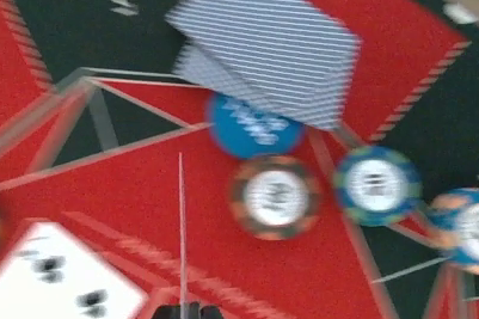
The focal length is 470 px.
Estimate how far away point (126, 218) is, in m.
0.232
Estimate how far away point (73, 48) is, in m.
0.252
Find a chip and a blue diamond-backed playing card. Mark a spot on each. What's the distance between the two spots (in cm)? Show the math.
Chip: pixel (274, 191), depth ≈ 22.4 cm
Blue diamond-backed playing card: pixel (271, 38), depth ≈ 25.5 cm
Offset in the image plane ≈ 8.2 cm
Depth offset = 25.5 − 22.4 = 3.1 cm
Total distance = √(offset in the image plane² + depth offset²) = √(8.2² + 3.1²) = 8.8 cm
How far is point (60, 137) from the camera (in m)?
0.240
